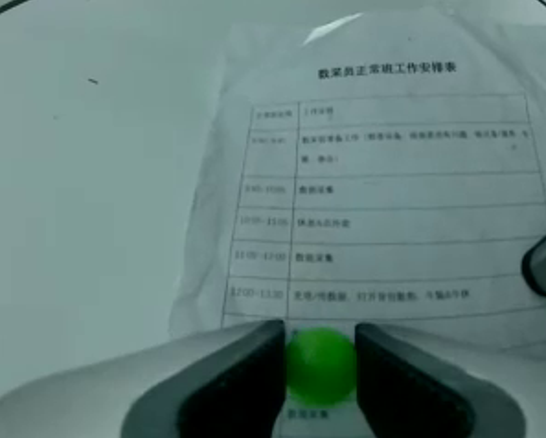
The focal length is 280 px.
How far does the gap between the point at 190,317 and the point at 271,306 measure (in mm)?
38

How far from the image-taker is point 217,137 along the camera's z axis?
0.162m

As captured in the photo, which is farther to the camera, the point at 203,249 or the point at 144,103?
the point at 144,103

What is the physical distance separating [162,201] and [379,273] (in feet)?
0.389

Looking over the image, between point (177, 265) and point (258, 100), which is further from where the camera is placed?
point (258, 100)

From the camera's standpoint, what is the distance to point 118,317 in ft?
0.420

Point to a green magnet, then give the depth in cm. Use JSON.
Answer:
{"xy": [322, 367], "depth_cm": 10.8}

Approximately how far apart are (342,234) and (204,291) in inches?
2.85

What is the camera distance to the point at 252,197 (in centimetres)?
14.7

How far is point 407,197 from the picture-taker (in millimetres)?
137

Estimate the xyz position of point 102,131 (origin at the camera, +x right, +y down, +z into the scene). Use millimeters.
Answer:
(-114, -55, 168)

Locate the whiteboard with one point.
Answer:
[8, 197]

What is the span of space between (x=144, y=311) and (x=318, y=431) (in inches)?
3.77

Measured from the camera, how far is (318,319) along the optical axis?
12.5cm

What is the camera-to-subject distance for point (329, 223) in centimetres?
13.9

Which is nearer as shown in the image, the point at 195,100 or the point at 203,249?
the point at 203,249

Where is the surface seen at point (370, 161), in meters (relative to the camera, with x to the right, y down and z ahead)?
(0.055, -0.032, 0.147)

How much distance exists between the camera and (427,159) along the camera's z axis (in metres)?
0.142

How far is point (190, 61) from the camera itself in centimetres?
18.9
